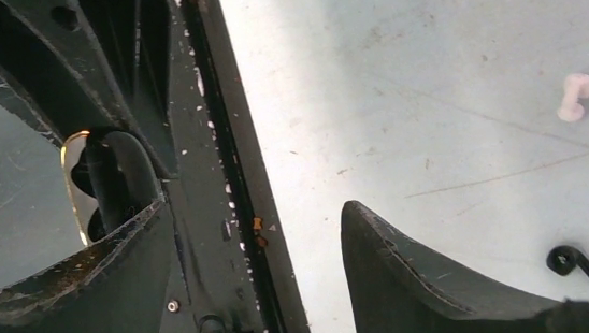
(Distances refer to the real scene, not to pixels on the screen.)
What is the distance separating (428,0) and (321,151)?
12.5 cm

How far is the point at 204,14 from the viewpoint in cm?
37.7

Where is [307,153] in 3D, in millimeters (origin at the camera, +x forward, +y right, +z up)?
(344, 9, 10)

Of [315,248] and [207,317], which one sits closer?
[315,248]

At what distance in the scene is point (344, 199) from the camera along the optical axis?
0.336 metres

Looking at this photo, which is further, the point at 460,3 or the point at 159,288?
the point at 460,3

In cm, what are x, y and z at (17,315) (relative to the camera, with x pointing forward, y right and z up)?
(6.1, -3.8, -2.0)

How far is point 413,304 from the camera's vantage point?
8.1 centimetres

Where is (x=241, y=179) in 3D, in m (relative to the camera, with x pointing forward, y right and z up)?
(0.368, -0.043, -0.011)

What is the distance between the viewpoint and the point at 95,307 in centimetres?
7.8

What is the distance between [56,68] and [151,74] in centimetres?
3.8

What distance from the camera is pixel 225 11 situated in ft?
1.201

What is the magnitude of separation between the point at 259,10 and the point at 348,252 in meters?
0.265

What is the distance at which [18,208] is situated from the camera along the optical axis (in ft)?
1.476

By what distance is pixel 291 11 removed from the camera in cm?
34.6

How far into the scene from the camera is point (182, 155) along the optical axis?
379 mm

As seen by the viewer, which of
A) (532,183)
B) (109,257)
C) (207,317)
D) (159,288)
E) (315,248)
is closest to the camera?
(109,257)

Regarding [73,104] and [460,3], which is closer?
[73,104]

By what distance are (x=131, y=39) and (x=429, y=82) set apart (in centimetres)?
20.6

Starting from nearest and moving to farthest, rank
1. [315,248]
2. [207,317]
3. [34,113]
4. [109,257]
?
[109,257]
[34,113]
[315,248]
[207,317]

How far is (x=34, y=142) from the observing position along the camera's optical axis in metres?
0.440

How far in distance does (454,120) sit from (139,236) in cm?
24.9

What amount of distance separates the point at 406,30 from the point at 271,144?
0.413 feet
